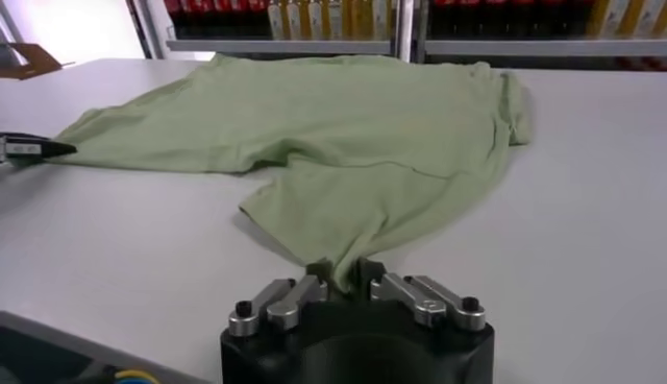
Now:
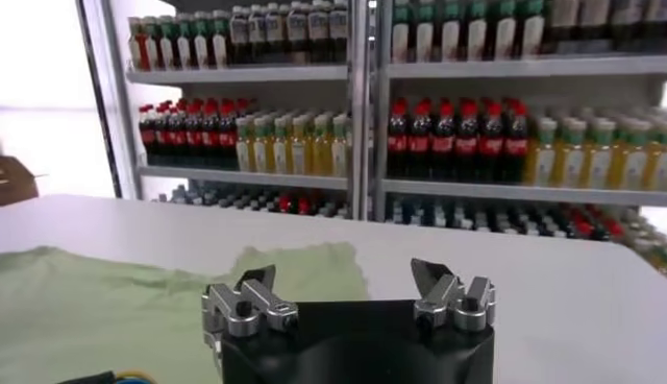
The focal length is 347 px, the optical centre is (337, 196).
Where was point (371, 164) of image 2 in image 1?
[415, 22]
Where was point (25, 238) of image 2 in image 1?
[95, 93]
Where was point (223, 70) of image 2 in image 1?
out of view
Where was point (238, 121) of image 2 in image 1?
out of view
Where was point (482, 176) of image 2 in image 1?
[538, 31]
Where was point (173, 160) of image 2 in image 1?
[202, 31]
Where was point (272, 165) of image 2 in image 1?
[307, 30]
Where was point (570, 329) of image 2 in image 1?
[647, 140]
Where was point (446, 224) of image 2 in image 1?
hidden
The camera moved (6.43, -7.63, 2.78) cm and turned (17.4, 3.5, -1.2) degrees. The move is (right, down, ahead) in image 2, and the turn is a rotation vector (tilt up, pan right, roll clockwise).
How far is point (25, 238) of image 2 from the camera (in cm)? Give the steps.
In image 1: (95, 93)
Lens distortion: small
Without the rotation = (95, 93) rotated by (-17.4, -3.5, 1.2) degrees = (75, 194)
Shift in x = 75 - 25 = 50 px
Pixels from centre = 75 - 337 = -262 px
Depth = (focal length · move right - pixels from centre · move ahead) / shift = (347 · 6.43 - (-262) · 2.78) / 50 = (2231.21 - (-728.36)) / 50 = 2959.57 / 50 = 59.2 cm
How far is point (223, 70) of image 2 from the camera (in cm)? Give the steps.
In image 1: out of view, so can't triangulate
Depth ≈ 118.7 cm
